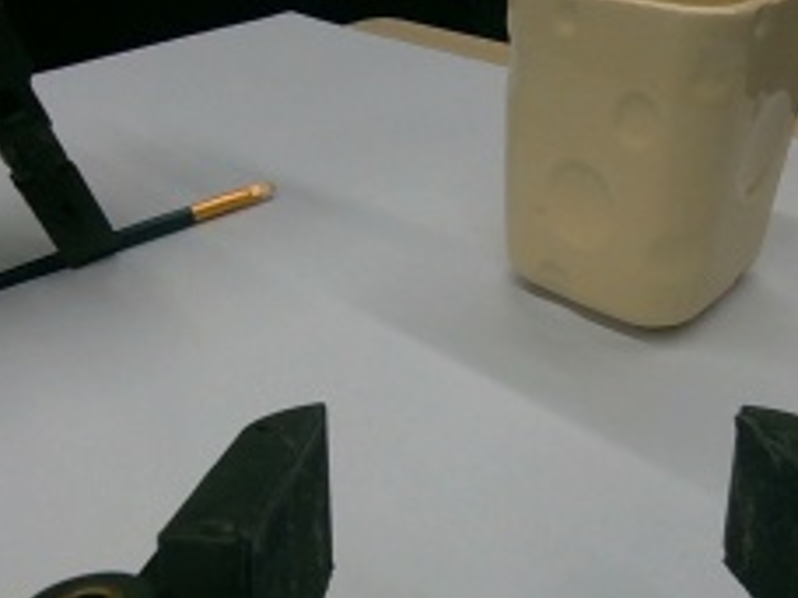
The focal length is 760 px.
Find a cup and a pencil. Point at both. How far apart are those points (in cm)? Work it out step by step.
Cup: at (659, 75), depth ≈ 21.4 cm
Pencil: at (250, 194), depth ≈ 36.3 cm
Offset across the image ≈ 15.8 cm
Depth offset = 36.3 − 21.4 = 14.9 cm
Total distance = √(offset across the image² + depth offset²) = √(15.8² + 14.9²) = 21.7 cm
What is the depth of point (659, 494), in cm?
21.7
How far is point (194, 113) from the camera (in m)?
0.462
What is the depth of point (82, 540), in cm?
20.9
